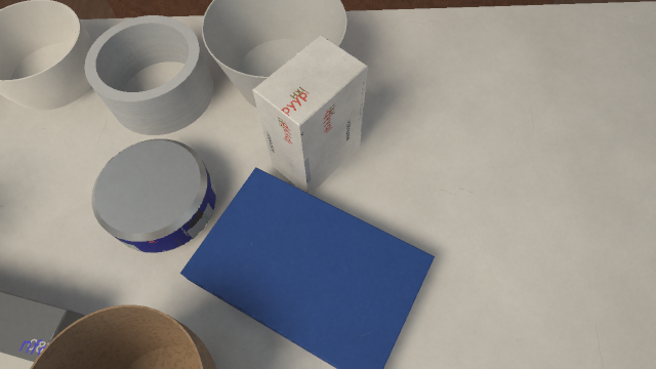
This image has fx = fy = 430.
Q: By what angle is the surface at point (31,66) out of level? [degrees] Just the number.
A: 0
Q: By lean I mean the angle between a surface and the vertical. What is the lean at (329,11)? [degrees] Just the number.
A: 14
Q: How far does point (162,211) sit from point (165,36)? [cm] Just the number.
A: 17
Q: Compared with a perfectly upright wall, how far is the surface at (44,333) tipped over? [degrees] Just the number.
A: 90
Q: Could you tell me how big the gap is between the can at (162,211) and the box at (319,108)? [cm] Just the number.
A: 5
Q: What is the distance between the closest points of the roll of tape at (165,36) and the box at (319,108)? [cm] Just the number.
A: 9
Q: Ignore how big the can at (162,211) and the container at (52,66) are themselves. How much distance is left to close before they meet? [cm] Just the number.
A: 10
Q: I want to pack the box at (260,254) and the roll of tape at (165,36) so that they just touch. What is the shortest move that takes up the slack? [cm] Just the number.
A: 9
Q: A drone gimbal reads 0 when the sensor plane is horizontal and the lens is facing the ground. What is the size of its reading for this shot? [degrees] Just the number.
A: 27
